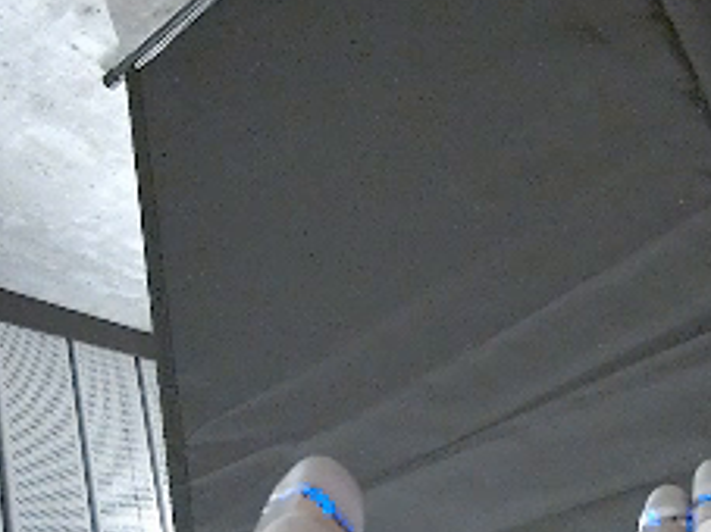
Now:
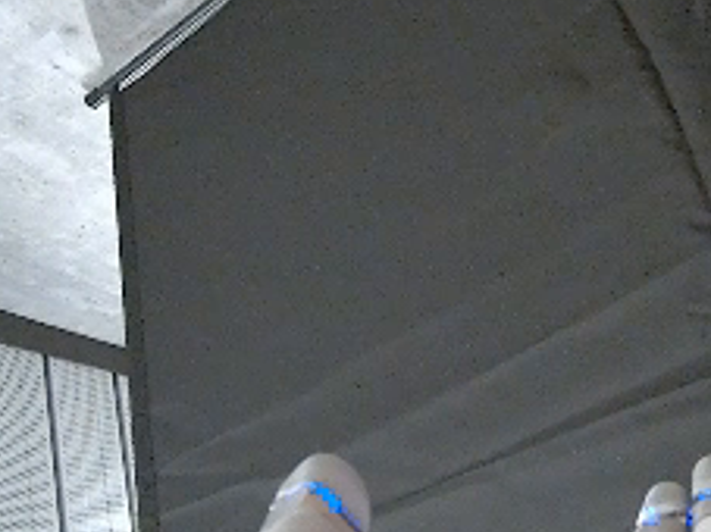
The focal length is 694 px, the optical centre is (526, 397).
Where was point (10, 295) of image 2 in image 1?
[34, 280]
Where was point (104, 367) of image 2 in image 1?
[127, 351]
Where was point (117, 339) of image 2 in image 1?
[139, 322]
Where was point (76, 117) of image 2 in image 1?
[94, 98]
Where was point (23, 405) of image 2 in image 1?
[52, 388]
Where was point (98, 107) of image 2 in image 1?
[116, 88]
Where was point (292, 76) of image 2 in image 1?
[306, 46]
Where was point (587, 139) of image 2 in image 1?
[601, 94]
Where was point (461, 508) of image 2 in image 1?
[484, 463]
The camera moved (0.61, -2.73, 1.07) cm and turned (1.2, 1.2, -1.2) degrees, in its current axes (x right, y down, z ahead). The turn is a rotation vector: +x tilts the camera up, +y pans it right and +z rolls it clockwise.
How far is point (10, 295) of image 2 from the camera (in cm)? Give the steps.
Same point in image 1: (34, 280)
Lens distortion: small, but non-square pixels can throw off triangulation
Estimated depth: about 158.1 cm
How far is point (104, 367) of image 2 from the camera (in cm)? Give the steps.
Same point in image 1: (127, 351)
Lens distortion: small
Without the rotation = (127, 351) rotated by (-1.2, -1.2, 1.2) degrees = (109, 357)
Disparity in y = 357 - 367 = -10 px
Pixels from centre = 357 - 397 = -40 px
Depth = (focal length * move down - pixels from centre * move ahead) / disparity = (694 * (-2.73) - (-40) * 1.07) / (-10) = (-1894.62 - (-42.8)) / (-10) = -1851.82 / (-10) = 185.2 cm
